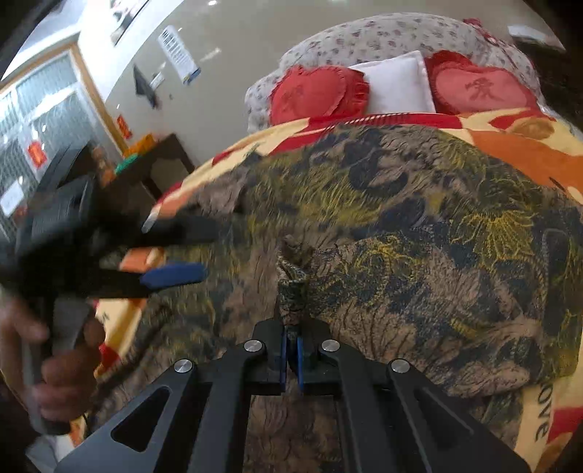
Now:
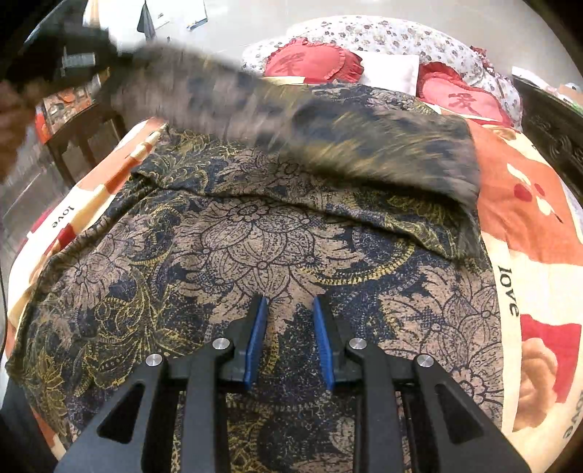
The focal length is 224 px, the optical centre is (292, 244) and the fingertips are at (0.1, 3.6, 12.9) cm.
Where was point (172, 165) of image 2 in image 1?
[183, 286]
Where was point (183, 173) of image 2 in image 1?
[193, 300]
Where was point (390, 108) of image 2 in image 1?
[409, 169]
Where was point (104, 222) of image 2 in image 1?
[133, 352]
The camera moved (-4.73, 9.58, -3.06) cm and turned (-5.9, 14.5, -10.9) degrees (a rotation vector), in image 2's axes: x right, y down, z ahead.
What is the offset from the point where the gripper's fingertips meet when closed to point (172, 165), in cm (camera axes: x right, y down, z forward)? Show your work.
In image 1: (183, 286)
Lens distortion: too large to triangulate
Estimated depth ≈ 24.5 cm
Right of the camera ≈ -15.3 cm
Down from the camera ≈ -10.1 cm
From the fingertips = (right, down, depth) - fingertips = (-15.3, -10.1, 24.5) - (0.1, 3.6, 12.9) = (-15.4, -13.7, 11.6) cm
Between the fingers? no
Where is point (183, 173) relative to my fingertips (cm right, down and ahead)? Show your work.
In image 1: (193, 300)
Lens distortion: too large to triangulate
Estimated depth ≈ 22.8 cm
Right of the camera ≈ -12.5 cm
Down from the camera ≈ -8.2 cm
From the fingertips = (right, down, depth) - fingertips = (-12.5, -8.2, 22.8) - (0.1, 3.6, 12.9) = (-12.6, -11.8, 9.9) cm
Between the fingers? no
